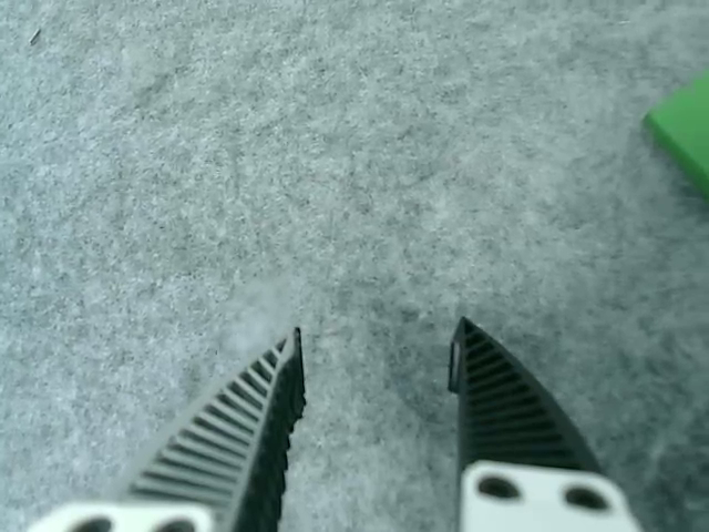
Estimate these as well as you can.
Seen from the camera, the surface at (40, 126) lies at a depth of 8.5 in.
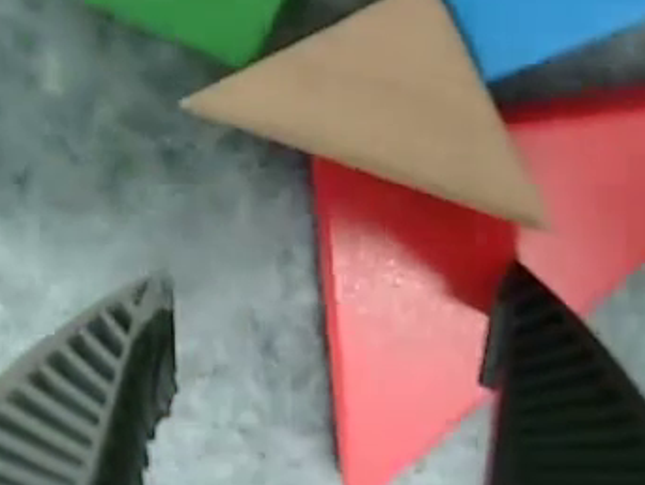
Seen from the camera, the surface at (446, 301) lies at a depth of 4.9 in.
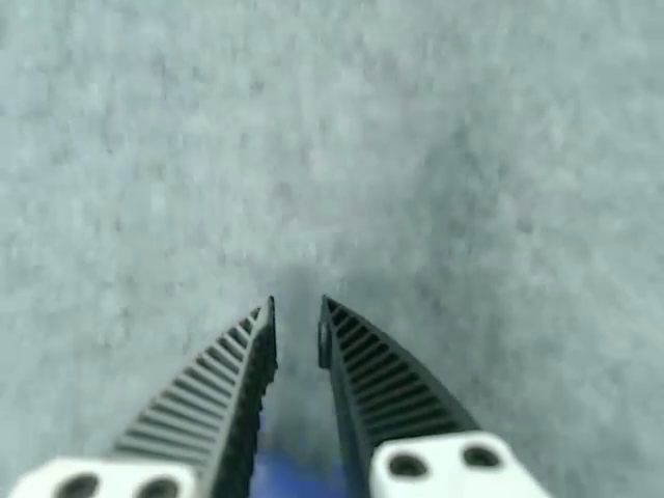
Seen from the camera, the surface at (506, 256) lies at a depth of 6.0 in.
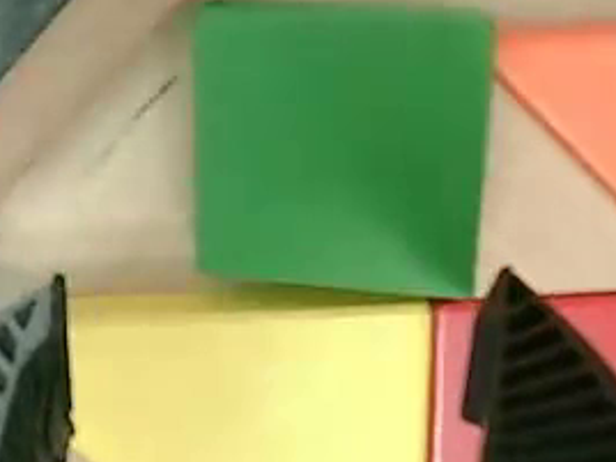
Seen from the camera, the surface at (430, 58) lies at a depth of 4.7 in.
